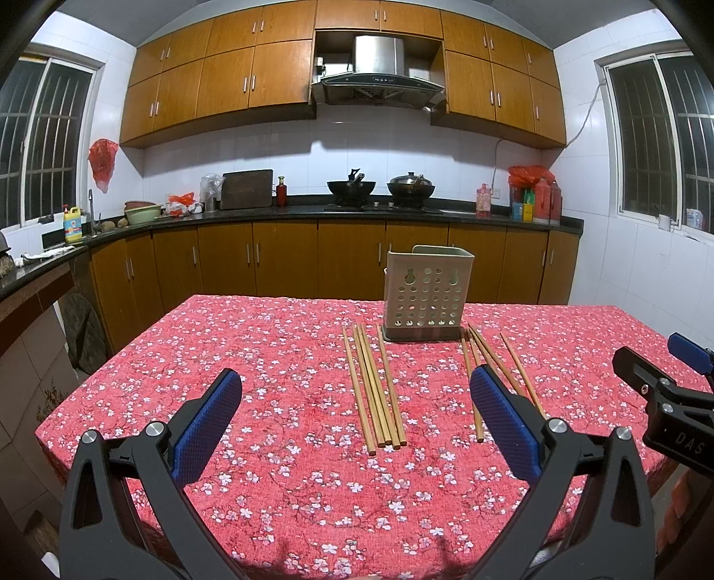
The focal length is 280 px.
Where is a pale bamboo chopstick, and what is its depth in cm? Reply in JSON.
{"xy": [355, 383], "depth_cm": 31.7}
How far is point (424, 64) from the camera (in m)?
1.63
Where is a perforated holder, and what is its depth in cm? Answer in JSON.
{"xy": [427, 280], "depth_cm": 39.8}
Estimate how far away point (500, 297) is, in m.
1.67
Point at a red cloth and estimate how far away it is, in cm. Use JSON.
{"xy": [291, 492], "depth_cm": 17.5}
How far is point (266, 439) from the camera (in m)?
0.23
